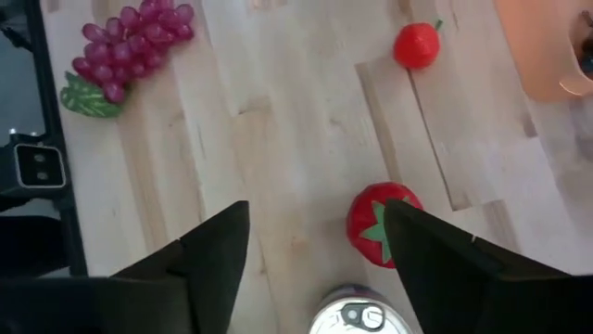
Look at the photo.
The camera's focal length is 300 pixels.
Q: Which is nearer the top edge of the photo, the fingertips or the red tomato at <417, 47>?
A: the red tomato at <417, 47>
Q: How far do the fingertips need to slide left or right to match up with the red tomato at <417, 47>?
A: right by 9.0 cm
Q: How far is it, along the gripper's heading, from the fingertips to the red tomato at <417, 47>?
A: 17.0 cm
